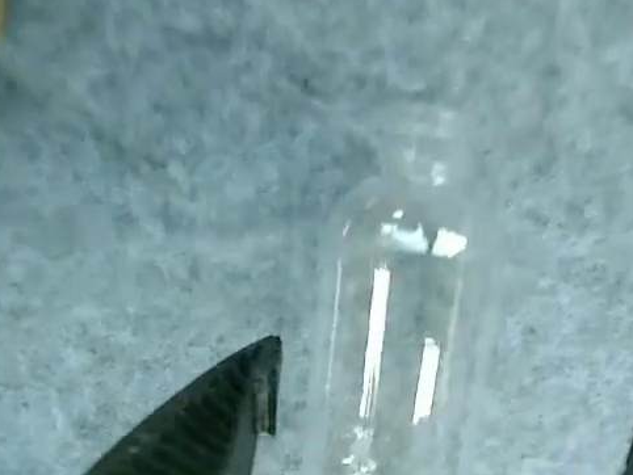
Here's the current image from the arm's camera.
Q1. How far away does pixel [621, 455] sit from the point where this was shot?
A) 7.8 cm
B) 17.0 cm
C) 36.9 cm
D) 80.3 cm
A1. B

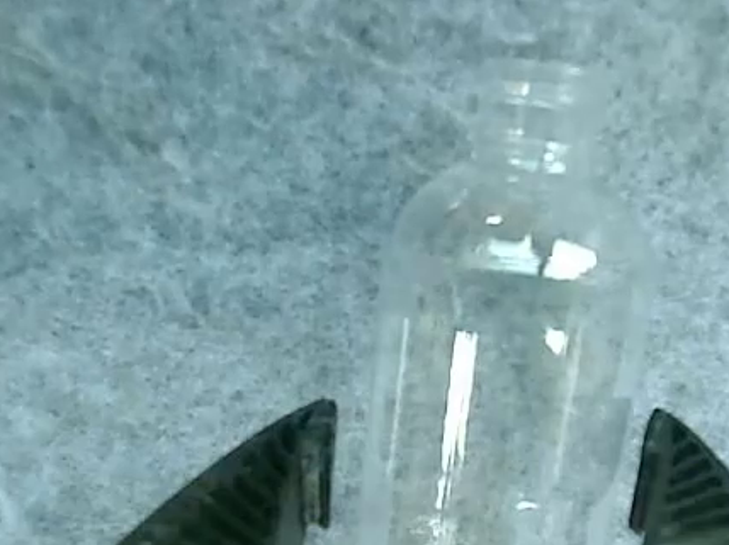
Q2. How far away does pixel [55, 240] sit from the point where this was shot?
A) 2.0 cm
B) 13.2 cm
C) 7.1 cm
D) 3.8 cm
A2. B

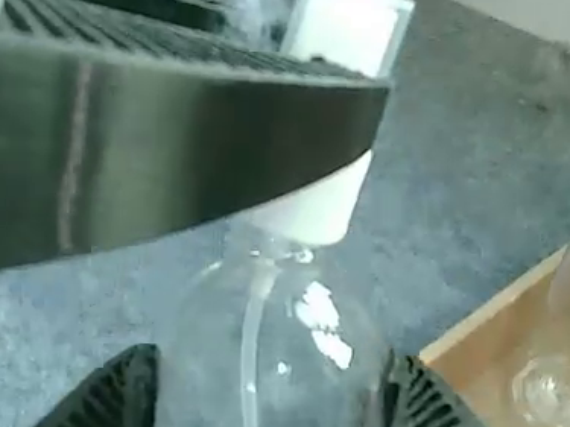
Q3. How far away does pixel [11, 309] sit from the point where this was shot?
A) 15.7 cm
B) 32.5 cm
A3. B

